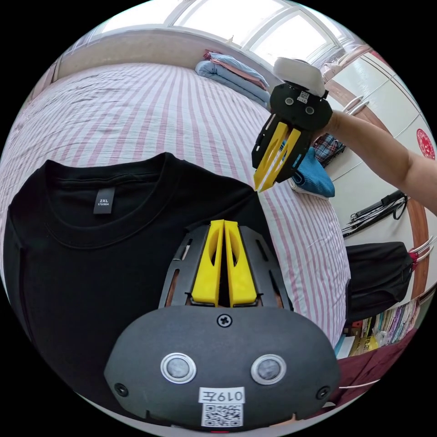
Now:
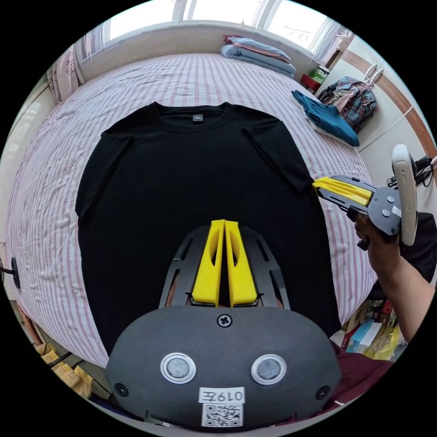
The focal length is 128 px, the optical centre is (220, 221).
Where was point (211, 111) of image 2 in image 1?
[132, 182]
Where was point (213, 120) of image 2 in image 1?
[132, 208]
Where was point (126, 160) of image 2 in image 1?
out of view
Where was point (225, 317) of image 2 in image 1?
on the gripper
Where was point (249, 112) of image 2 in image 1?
[204, 180]
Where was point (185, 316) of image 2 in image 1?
on the gripper
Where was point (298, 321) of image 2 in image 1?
on the gripper
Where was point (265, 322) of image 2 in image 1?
on the gripper
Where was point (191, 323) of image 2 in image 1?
on the gripper
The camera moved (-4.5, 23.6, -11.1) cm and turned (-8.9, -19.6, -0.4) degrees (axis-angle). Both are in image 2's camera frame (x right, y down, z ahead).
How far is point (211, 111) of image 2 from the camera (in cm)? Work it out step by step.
Same point in image 1: (132, 182)
Lens distortion: too large to triangulate
Estimated depth ≈ 29.3 cm
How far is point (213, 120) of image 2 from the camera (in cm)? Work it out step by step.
Same point in image 1: (132, 208)
Lens distortion: too large to triangulate
Estimated depth ≈ 28.9 cm
